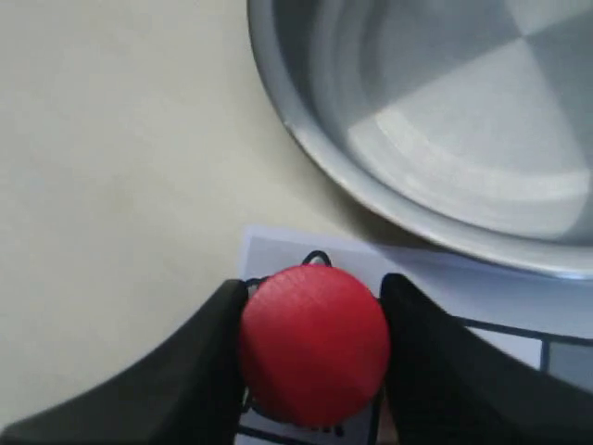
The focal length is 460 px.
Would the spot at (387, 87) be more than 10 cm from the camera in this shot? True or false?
true

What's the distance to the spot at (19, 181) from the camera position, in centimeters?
Depth: 19.7 cm.

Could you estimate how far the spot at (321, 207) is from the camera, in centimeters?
Close to 16.7 cm.

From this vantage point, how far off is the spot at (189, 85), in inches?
The spot at (189, 85) sits about 7.6 in away.

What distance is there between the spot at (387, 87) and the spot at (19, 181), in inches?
roughly 6.2 in

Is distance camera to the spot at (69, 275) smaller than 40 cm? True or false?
true

